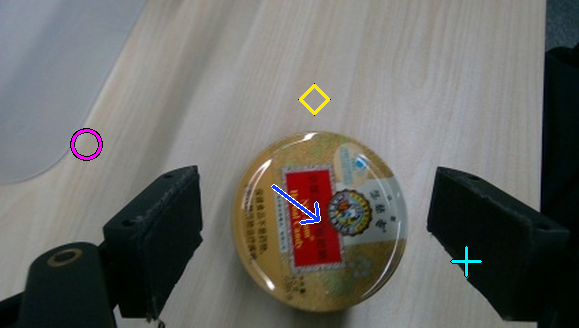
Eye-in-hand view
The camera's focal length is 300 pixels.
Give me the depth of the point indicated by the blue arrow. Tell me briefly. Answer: I'd estimate 4.6 inches.
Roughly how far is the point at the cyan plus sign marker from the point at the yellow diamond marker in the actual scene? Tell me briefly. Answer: roughly 4.1 inches
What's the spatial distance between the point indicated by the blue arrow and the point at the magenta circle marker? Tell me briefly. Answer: Best guess: 4.7 inches.
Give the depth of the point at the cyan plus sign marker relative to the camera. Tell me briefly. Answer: I'd estimate 3.1 inches.
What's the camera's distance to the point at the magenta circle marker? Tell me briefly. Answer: It's 5.7 inches away.
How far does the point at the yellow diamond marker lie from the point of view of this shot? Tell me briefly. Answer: It's roughly 6.2 inches from the lens.
